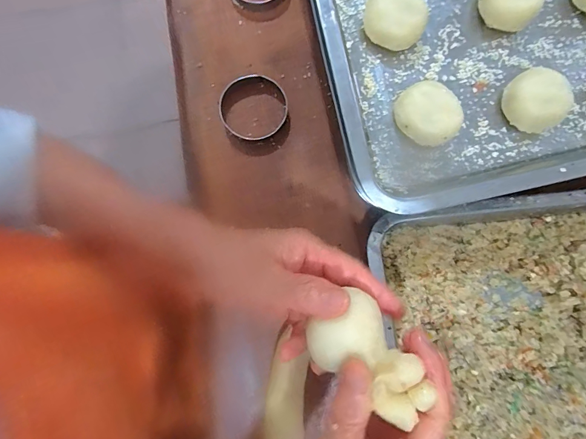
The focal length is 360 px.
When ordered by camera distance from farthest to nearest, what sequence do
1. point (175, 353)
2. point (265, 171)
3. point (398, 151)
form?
1. point (175, 353)
2. point (265, 171)
3. point (398, 151)

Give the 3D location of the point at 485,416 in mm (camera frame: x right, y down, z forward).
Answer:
(166, 169, 309)

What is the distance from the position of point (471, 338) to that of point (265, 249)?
202mm

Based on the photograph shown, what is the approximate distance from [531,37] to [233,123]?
29.3 centimetres

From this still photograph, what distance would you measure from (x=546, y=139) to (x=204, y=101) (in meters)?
0.327

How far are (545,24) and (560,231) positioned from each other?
0.194m

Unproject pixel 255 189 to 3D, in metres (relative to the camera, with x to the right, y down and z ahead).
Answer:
(-0.036, -0.031, 0.358)

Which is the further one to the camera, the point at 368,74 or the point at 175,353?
the point at 175,353

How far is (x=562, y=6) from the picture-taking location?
310 mm

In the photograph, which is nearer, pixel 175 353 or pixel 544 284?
pixel 544 284

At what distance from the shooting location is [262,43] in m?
0.376

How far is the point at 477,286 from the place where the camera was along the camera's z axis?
12.83 inches

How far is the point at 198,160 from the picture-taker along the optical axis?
1.184ft

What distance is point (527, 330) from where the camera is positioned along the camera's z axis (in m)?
0.327

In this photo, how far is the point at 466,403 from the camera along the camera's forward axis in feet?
1.050

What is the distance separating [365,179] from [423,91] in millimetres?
89

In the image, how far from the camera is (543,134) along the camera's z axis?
0.303 m

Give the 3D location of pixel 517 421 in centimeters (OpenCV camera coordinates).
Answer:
(18.9, 16.9, 29.9)

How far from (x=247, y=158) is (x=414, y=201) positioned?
0.174 m

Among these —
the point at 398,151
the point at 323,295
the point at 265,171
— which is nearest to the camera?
the point at 323,295

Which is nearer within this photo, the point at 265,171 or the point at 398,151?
the point at 398,151

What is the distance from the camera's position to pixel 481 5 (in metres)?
0.303

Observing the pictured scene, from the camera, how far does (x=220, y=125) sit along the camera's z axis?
36.8 centimetres
